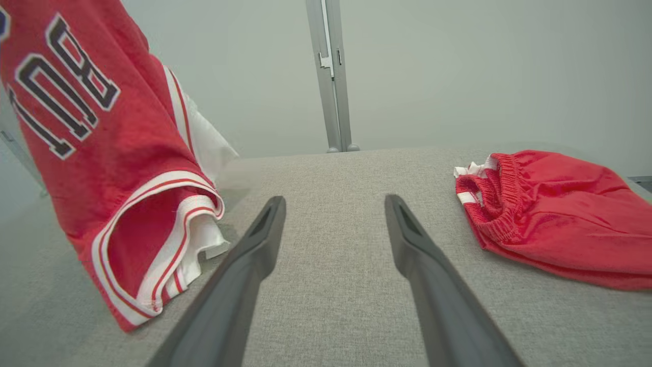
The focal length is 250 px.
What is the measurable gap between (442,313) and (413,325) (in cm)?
14.4

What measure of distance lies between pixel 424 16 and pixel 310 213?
0.522m

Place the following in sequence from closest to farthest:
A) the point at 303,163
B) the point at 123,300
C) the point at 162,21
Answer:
the point at 123,300, the point at 303,163, the point at 162,21

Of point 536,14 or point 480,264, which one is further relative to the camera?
point 536,14

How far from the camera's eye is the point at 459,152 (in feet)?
1.262

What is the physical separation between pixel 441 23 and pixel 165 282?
0.669 meters

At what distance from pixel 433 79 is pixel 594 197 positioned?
46.3 centimetres

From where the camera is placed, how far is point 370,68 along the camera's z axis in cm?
62.0

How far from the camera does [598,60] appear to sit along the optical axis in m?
0.494

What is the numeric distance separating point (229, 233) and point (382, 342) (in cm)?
19.4

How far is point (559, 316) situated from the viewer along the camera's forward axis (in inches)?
6.84

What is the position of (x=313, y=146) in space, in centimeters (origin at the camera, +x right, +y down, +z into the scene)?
(-3.6, -10.3, 72.9)

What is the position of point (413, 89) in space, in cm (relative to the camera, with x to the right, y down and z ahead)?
(21.9, -23.0, 62.2)

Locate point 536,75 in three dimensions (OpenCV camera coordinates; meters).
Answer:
(0.467, -0.236, 0.540)

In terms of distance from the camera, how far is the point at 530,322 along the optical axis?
0.173 metres

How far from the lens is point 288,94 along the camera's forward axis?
0.656 m

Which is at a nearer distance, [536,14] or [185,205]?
[185,205]

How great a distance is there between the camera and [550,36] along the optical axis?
49.8 centimetres

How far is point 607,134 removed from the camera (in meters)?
0.558

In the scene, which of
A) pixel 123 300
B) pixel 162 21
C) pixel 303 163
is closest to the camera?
pixel 123 300

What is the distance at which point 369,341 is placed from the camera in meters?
0.177

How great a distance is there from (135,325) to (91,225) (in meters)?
0.091
